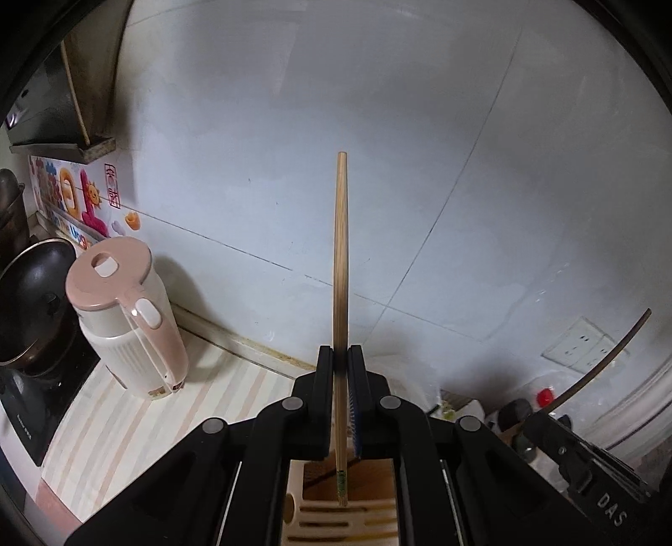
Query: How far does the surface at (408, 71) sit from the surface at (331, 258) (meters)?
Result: ~0.203 m
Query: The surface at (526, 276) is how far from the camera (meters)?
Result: ~0.230 m
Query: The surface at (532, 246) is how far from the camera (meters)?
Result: ~0.208 m
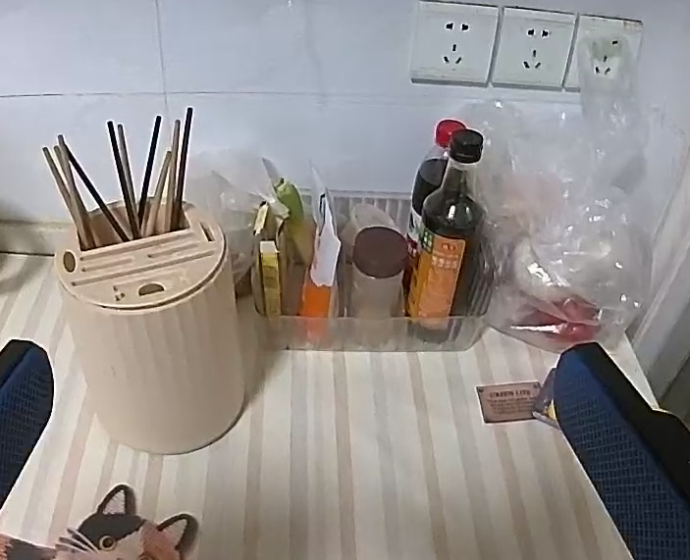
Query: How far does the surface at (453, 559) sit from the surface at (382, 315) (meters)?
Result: ~0.272 m
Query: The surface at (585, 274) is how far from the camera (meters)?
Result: ~0.602 m
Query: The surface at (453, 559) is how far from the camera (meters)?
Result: ~0.504 m
